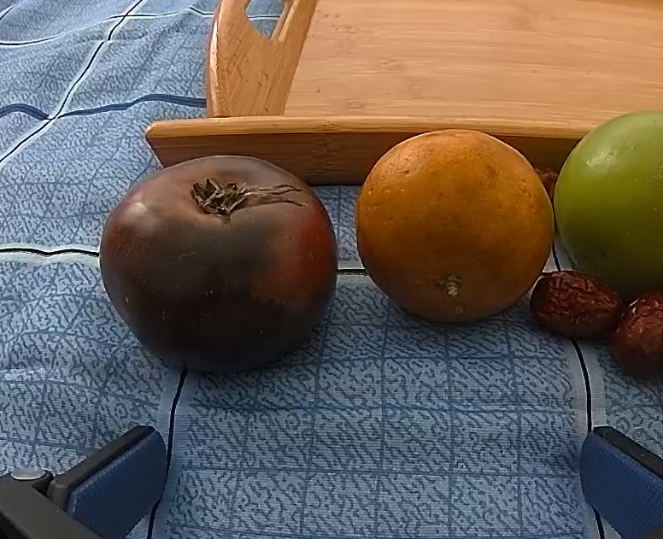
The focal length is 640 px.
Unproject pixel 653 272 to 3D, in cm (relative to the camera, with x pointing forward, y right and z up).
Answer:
(16.1, 8.9, 0.0)

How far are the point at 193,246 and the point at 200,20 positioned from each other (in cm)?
24.2

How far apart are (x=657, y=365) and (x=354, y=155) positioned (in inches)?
4.66

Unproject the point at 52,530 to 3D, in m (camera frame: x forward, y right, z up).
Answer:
(0.075, -0.038, -0.035)

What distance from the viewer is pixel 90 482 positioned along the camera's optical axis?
10.2cm

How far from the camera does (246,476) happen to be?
0.142 metres

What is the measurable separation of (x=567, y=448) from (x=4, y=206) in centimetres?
20.6

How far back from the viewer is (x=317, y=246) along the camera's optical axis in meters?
0.160

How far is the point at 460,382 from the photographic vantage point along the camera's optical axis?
0.513 feet

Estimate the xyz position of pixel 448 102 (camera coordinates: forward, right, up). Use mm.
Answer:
(258, 48, 70)

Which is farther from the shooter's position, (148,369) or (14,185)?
(14,185)

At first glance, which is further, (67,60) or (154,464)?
(67,60)

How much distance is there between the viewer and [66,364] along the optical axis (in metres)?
0.163

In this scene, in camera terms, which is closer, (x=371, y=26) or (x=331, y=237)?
(x=331, y=237)

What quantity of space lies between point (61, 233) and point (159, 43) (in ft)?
0.512

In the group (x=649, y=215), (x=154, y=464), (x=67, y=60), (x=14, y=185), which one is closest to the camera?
(x=154, y=464)

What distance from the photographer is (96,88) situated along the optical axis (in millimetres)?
295

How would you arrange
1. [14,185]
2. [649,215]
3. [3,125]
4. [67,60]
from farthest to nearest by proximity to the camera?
[67,60], [3,125], [14,185], [649,215]

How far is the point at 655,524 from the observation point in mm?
95

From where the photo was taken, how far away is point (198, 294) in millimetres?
146

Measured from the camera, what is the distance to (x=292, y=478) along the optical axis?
0.141 metres

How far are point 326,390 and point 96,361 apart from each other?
0.063 meters

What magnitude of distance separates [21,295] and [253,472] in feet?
0.325
